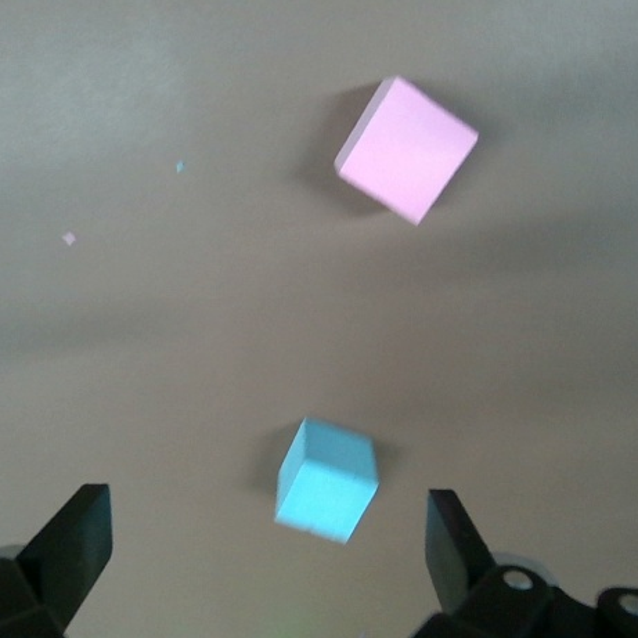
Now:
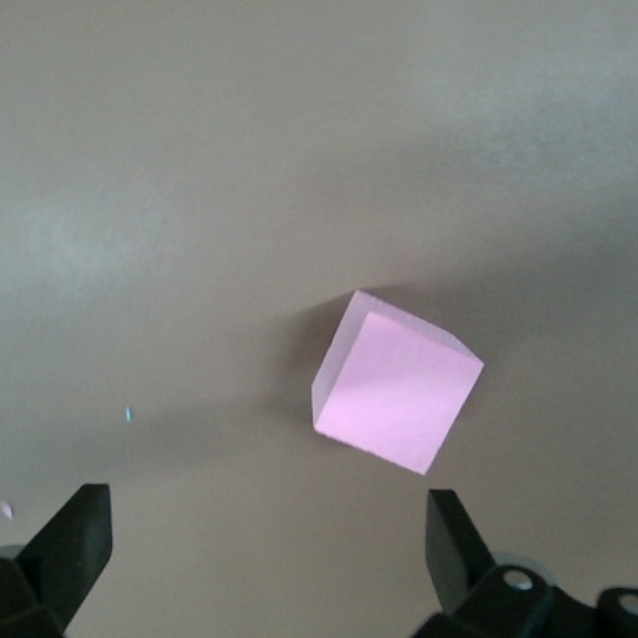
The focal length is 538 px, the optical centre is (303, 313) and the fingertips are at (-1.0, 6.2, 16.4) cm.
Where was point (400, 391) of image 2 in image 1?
[410, 148]
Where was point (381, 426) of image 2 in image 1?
[391, 176]
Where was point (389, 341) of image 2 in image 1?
[407, 107]
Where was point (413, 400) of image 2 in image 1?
[419, 157]
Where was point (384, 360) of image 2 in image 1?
[401, 122]
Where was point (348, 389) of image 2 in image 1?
[369, 143]
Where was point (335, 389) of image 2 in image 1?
[359, 143]
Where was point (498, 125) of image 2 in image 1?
out of view
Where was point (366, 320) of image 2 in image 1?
[391, 88]
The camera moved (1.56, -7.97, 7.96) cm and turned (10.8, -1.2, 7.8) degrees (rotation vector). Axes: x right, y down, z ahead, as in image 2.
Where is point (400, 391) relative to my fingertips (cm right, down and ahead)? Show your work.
In image 1: (410, 148)
Lens distortion: small
Without the rotation = (410, 148) rotated by (-10.8, 1.2, -7.8) degrees = (401, 240)
Disparity in y = 240 − 391 = -151 px
Pixels from centre = 240 − 313 = -73 px
Depth = (focal length × move down − pixels from centre × move ahead) ÷ disparity = (538 × (-7.97) − (-73) × 7.96) ÷ (-151) = (-4287.86 − (-581.08)) ÷ (-151) = -3706.78 ÷ (-151) = 24.5 cm
Right of the camera = (x − centre x) × depth ÷ focal length = (400 − 303) × 24.5 ÷ 538 = 4.4 cm
Down from the camera = (y − centre y) × depth ÷ focal length = (391 − 313) × 24.5 ÷ 538 = 3.6 cm
From the fingertips = (right, down, depth) − fingertips = (4.4, 3.6, 24.5) − (-1.0, 6.2, 16.4) = (5.4, -2.6, 8.1) cm
Would the fingertips close on that exact spot? no
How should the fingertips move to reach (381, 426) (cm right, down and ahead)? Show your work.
In image 1: (391, 176)
Lens distortion: small
Without the rotation = (391, 176) rotated by (-10.8, 1.2, -7.8) degrees = (388, 269)
Disparity in y = 269 − 426 = -157 px
Pixels from centre = 269 − 313 = -44 px
Depth = (focal length × move down − pixels from centre × move ahead) ÷ disparity = (538 × (-7.97) − (-44) × 7.96) ÷ (-157) = (-4287.86 − (-350.24)) ÷ (-157) = -3937.62 ÷ (-157) = 25.1 cm
Right of the camera = (x − centre x) × depth ÷ focal length = (381 − 303) × 25.1 ÷ 538 = 3.6 cm
Down from the camera = (y − centre y) × depth ÷ focal length = (426 − 313) × 25.1 ÷ 538 = 5.3 cm
From the fingertips = (right, down, depth) − fingertips = (3.6, 5.3, 25.1) − (-1.0, 6.2, 16.4) = (4.6, -0.9, 8.7) cm
Would the fingertips close on that exact spot? no
